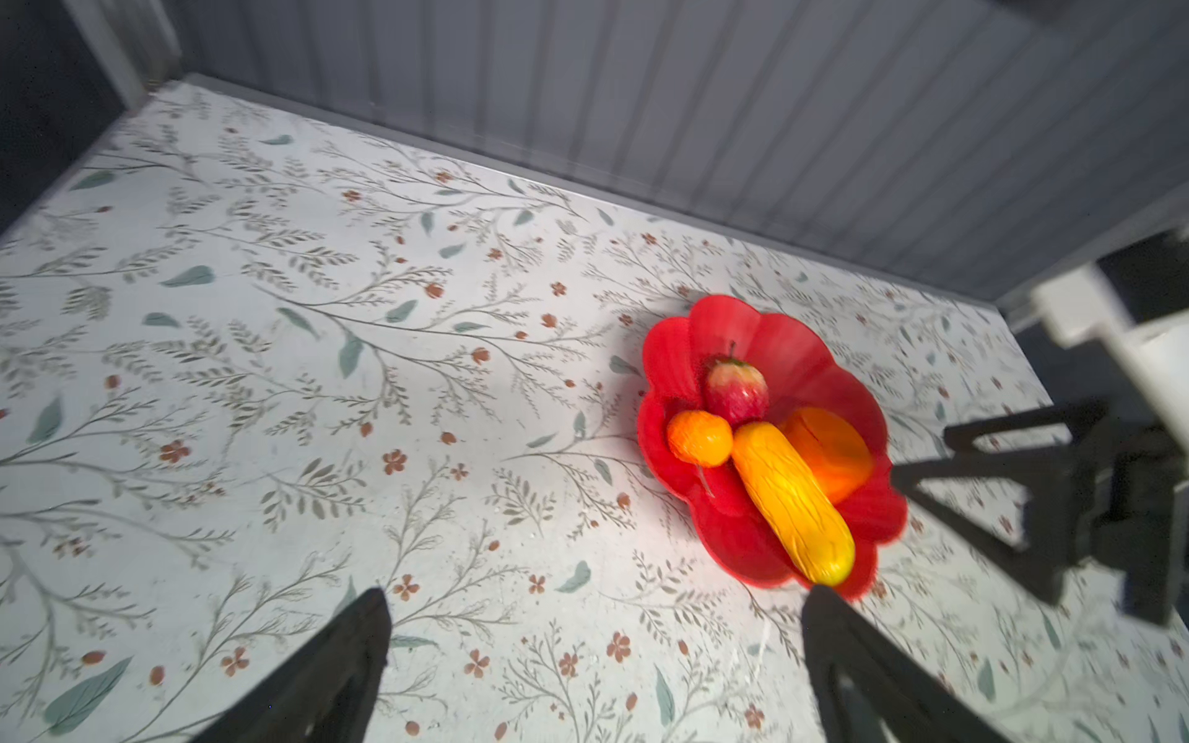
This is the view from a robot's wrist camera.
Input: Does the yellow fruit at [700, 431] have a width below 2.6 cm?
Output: no
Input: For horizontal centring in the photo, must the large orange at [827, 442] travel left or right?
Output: left
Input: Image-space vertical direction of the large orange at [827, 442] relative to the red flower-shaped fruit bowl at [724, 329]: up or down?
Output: down
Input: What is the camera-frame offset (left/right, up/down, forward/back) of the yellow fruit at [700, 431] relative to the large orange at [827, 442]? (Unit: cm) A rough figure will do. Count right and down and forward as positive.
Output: -11, -1, -1
